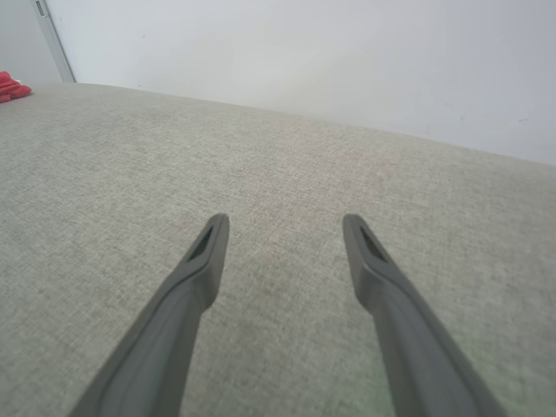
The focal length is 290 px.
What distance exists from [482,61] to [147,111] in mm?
398

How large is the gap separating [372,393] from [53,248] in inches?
5.63

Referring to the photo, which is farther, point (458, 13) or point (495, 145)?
point (495, 145)

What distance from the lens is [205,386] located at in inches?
3.37

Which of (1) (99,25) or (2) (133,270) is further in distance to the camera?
(1) (99,25)

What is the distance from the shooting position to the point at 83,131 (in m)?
0.23

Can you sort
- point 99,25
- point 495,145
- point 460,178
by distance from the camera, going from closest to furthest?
point 460,178 → point 495,145 → point 99,25

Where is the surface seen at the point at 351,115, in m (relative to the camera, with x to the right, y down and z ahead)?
(0.120, -0.153, 0.468)

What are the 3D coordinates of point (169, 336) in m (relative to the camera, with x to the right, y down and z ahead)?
(-0.025, 0.029, 0.066)

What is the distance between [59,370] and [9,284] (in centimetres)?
5.2

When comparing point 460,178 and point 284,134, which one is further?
point 284,134

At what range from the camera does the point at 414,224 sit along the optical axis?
14.1 centimetres

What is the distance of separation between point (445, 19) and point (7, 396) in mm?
486

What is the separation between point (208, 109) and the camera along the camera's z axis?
27.6 centimetres

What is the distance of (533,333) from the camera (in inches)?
3.81

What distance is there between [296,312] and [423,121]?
1.352ft

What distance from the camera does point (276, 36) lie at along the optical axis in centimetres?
46.0

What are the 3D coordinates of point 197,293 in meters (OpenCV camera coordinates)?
(-0.022, 0.023, 0.080)

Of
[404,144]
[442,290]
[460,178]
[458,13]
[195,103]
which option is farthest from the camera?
[458,13]

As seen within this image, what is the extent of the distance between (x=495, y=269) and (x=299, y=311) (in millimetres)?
87

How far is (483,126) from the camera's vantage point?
383mm

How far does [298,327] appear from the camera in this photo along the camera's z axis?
0.10 m

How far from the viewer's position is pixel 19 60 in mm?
678
